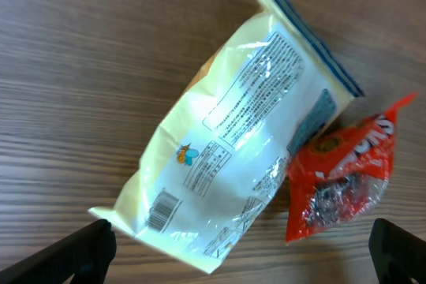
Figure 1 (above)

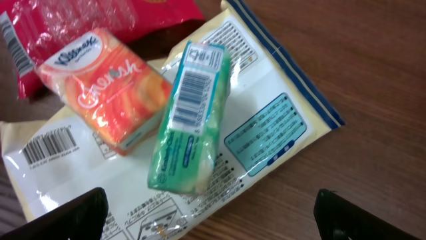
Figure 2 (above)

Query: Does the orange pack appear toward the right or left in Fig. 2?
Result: left
